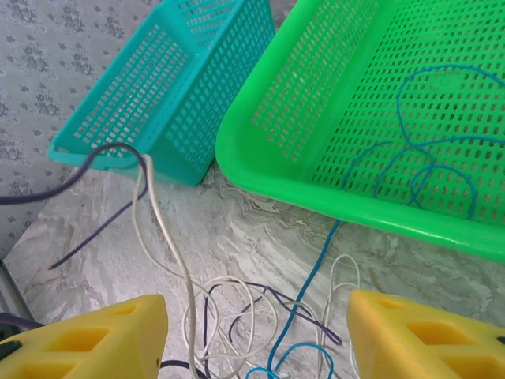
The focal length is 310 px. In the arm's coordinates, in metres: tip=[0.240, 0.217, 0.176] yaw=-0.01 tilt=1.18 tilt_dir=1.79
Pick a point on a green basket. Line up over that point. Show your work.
Green basket: at (314, 104)
Going straight down, the gripper lands at: (376, 375)
Error right in the image ≈ 0.008 m, after correcting for the viewing angle (in raw pixels, the point is left of the landing spot)
Error up in the image ≈ 0.238 m
Image right, in the arm's axes = (cos(yaw), sin(yaw)) = (cos(-0.01), sin(-0.01)) = (1.000, -0.010)
Image up, in the arm's axes = (-sin(yaw), cos(yaw)) = (0.010, 1.000)
Move = error right · image right + error up · image up = 0.008 · (1.000, -0.010) + 0.238 · (0.010, 1.000) = (0.010, 0.238) m
New position = tip + move = (0.240, 0.217) + (0.010, 0.238) = (0.250, 0.455) m
Distance to move = √(0.010² + 0.238²) = 0.238 m
Lined up before the move (within 0.02 m)? 0.238 ≥ 0.02, so no
